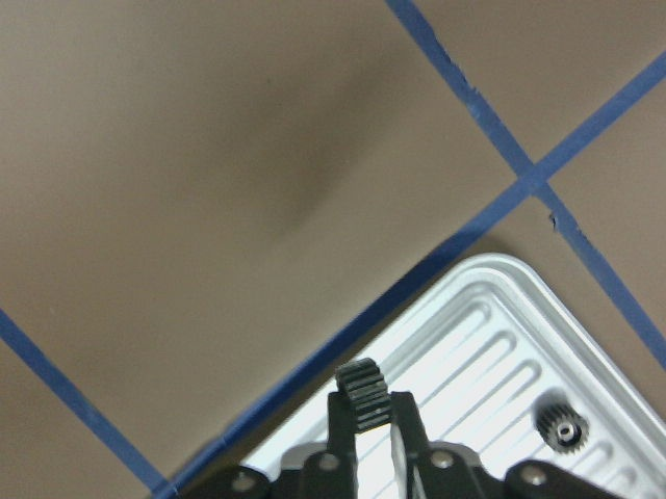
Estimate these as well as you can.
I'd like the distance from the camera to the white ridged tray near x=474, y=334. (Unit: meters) 0.239
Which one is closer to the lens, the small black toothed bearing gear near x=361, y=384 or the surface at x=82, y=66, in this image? small black toothed bearing gear near x=361, y=384
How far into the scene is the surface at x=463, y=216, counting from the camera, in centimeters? 23.5
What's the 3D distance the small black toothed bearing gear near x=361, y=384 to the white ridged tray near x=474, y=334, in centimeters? 10.6
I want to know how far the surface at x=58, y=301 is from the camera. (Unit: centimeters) 23.3
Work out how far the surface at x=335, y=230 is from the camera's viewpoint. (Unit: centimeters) 23.3
